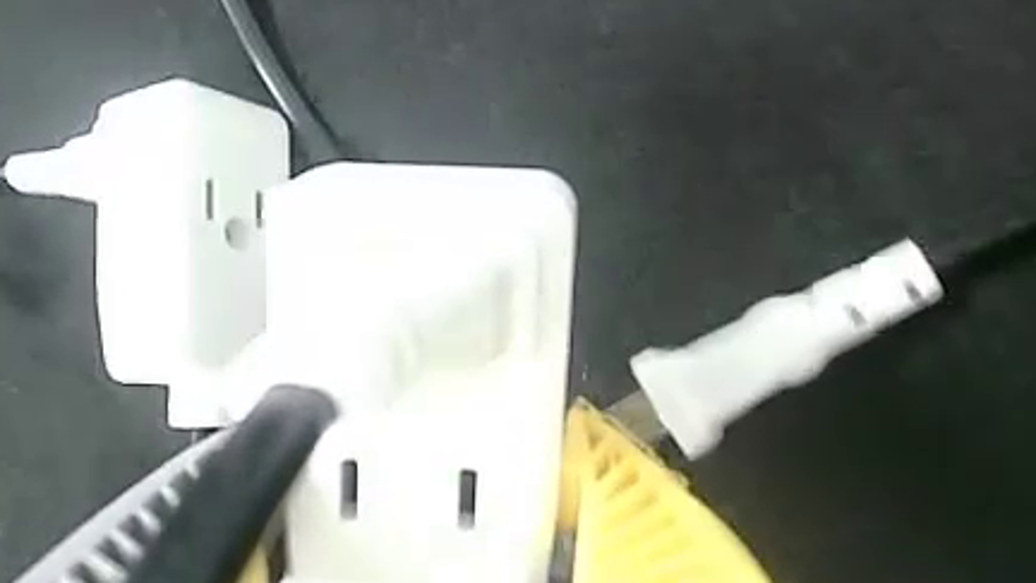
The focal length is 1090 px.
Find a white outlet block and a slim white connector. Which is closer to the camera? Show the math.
White outlet block: at (420, 521), depth ~ 11.8 cm
Slim white connector: at (703, 385), depth ~ 15.2 cm
Comparison: 11.8 < 15.2
Answer: white outlet block
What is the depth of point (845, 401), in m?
0.156
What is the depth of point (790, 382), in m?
0.159
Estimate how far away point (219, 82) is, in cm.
21.4
